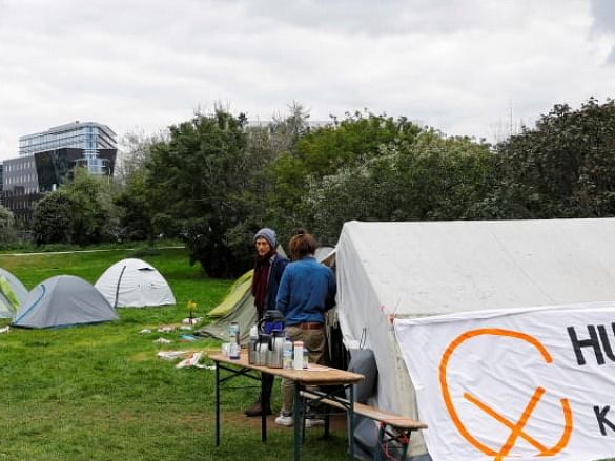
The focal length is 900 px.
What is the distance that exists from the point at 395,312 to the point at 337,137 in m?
27.5

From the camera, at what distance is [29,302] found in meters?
17.1

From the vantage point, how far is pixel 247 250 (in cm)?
3135

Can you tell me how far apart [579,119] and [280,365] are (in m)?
11.7

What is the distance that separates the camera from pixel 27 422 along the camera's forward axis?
763 centimetres

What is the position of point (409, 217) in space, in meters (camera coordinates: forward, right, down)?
(20.53, 2.25, -0.27)

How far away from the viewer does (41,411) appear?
27.2ft

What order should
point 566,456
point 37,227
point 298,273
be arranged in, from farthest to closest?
point 37,227, point 298,273, point 566,456

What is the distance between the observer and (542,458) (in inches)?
244

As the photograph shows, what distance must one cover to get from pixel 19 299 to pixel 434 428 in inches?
550

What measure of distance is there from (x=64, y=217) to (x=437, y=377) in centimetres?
4946

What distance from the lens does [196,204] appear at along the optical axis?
32871 mm

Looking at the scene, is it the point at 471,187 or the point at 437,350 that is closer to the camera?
the point at 437,350

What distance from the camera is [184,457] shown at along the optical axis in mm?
6439

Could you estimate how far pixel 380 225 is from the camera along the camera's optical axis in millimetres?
8027

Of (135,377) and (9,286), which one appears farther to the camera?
(9,286)

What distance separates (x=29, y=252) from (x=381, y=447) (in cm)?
4518

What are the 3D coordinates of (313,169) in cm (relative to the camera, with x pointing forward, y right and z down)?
(3274, 19, -219)

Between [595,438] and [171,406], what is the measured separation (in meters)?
3.93

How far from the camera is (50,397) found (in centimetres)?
903

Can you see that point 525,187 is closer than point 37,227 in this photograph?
Yes

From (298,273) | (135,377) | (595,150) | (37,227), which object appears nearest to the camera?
(298,273)

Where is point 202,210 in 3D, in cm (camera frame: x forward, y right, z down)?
(3313, -391, -74)
